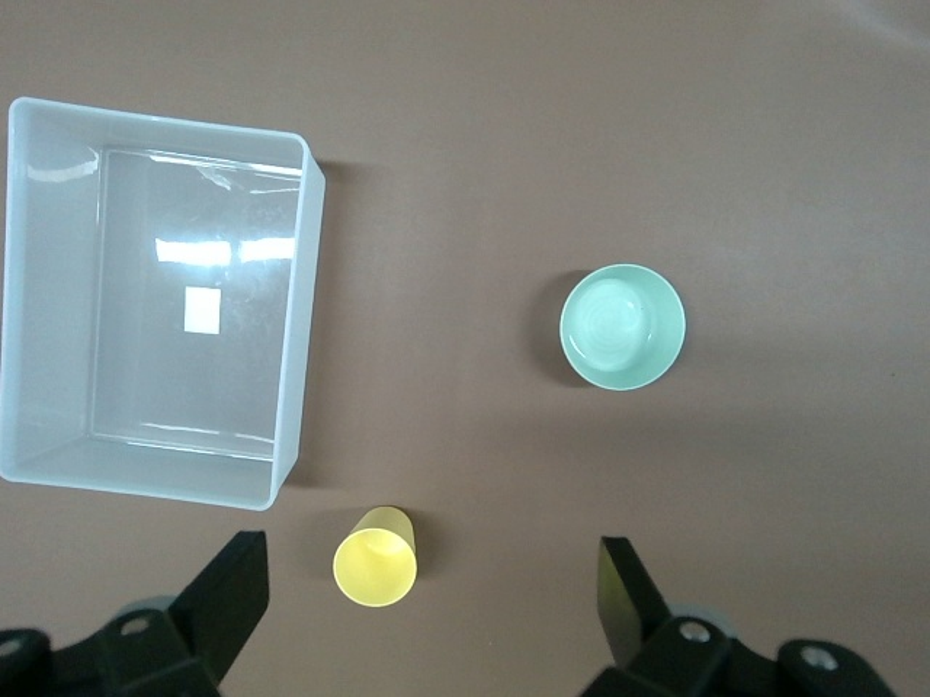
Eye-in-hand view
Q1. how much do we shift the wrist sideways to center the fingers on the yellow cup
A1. It comes to 87 mm to the left.

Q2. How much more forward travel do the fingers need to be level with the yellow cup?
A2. Roughly 396 mm ahead of the tips.

